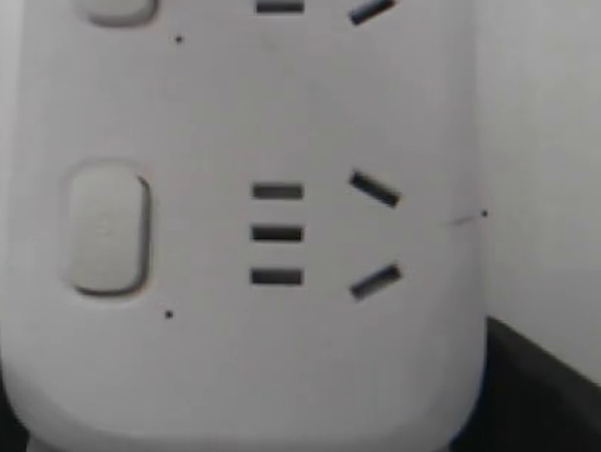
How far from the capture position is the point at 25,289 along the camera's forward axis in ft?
0.323

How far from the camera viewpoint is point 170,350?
0.319ft

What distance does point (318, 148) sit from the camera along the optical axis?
4.07 inches

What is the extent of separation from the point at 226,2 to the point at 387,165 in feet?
0.113

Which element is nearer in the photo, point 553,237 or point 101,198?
point 101,198

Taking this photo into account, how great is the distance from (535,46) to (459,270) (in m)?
0.061

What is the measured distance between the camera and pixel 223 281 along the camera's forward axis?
0.099m

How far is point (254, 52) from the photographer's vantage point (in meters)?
0.106

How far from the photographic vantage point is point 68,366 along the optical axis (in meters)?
0.097

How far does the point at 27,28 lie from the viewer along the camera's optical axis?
0.106 m

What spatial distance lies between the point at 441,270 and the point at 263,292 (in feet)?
0.081

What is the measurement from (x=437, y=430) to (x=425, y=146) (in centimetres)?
3.9

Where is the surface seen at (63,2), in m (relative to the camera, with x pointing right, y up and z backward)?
(-0.036, 0.034, -0.107)

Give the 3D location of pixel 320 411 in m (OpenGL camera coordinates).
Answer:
(0.003, -0.025, -0.097)

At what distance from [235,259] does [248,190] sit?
0.010 m

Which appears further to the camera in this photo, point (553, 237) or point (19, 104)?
point (553, 237)

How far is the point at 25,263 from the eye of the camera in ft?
0.325

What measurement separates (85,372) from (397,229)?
1.86 inches

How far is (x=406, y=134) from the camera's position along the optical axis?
105 millimetres

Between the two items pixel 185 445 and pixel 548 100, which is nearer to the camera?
pixel 185 445

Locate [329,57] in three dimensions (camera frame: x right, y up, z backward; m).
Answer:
(0.004, 0.025, -0.106)
